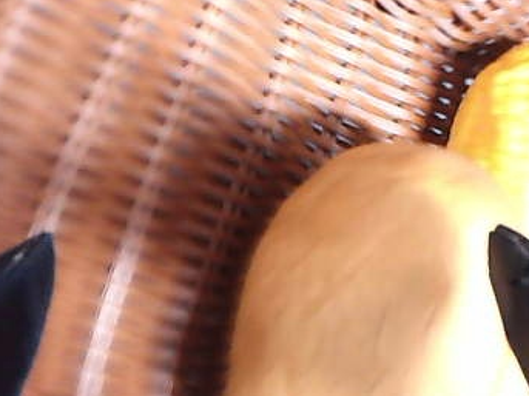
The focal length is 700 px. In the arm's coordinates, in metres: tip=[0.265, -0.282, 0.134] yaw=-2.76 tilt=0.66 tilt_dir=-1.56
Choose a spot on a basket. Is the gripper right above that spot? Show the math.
Basket: pixel (57, 17)
Where the gripper would land: (209, 264)
Error right in the image ≈ -0.044 m
Error up in the image ≈ 0.062 m
Image right, in the arm's axes = (cos(yaw), sin(yaw)) = (cos(-2.76), sin(-2.76)) = (-0.928, -0.372)
Image up, in the arm's axes = (-sin(yaw), cos(yaw)) = (0.372, -0.928)
Move = error right * image right + error up * image up = -0.044 * (-0.928, -0.372) + 0.062 * (0.372, -0.928) = (0.064, -0.041) m
New position = tip + move = (0.265, -0.282) + (0.064, -0.041) = (0.329, -0.323) m
Length of the move = sqrt(0.064^2 + (-0.041)^2) = 0.076 m
Lined up (within 0.02 m)? 0.076 >= 0.02, so no
